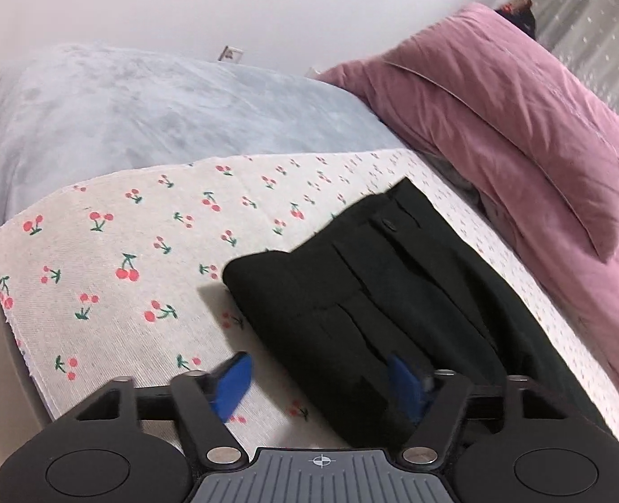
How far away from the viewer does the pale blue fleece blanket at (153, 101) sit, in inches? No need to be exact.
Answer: Looks like 10 in.
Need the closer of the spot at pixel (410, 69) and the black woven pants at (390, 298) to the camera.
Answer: Looks like the black woven pants at (390, 298).
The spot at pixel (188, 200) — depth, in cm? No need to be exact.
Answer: Around 21 cm.
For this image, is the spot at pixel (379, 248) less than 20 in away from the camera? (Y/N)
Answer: Y
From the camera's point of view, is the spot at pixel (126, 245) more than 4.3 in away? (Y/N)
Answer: Y
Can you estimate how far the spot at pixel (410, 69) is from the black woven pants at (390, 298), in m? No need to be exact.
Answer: Just about 0.59 m.
